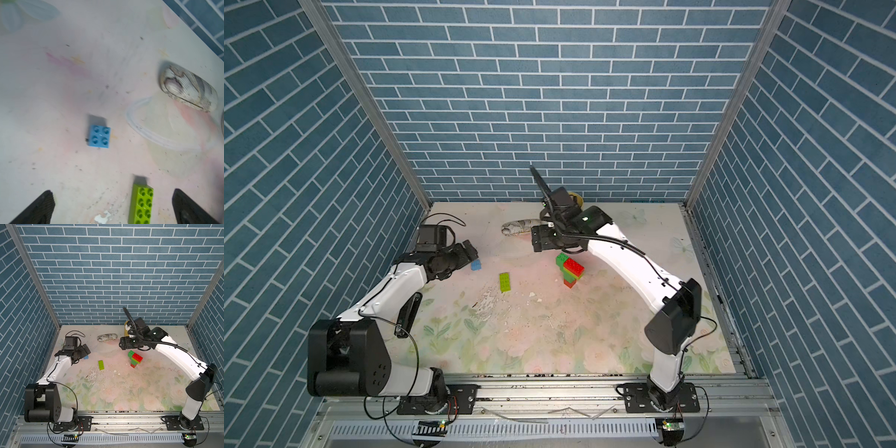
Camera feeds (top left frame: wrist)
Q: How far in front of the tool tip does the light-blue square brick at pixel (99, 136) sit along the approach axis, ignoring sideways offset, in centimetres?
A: 10.7 cm
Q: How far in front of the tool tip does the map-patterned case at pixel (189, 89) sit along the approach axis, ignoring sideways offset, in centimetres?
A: 19.3 cm
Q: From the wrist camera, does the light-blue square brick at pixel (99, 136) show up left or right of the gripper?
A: left
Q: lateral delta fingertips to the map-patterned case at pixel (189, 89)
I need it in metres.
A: 0.157 m right
